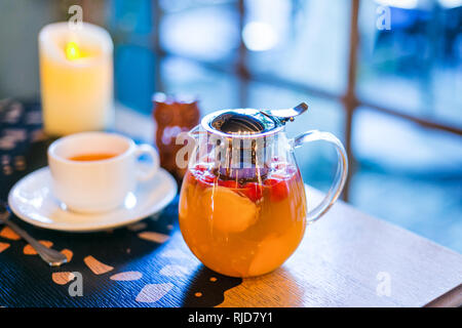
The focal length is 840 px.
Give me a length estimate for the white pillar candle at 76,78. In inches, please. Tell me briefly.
It's 5.0 inches long.
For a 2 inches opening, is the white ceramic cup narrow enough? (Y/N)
N
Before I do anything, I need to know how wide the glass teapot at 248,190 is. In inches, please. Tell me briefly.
roughly 5.2 inches
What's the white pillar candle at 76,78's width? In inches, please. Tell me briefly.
My estimate is 3.3 inches.
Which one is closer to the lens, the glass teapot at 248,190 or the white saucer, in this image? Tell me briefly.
Pretty sure it's the glass teapot.
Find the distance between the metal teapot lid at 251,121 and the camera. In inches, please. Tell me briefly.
Looks like 25.4 inches.
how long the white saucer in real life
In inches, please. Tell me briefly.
6.0 inches or so.
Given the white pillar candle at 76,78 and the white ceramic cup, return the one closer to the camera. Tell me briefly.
Going with the white ceramic cup.
